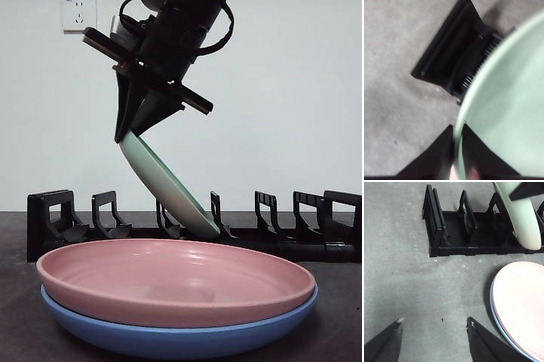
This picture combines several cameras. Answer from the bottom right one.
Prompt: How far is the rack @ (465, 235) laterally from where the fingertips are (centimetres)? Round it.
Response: 6cm to the right, approximately.

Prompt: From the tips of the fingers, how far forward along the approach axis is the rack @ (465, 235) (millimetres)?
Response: Looks like 308mm.

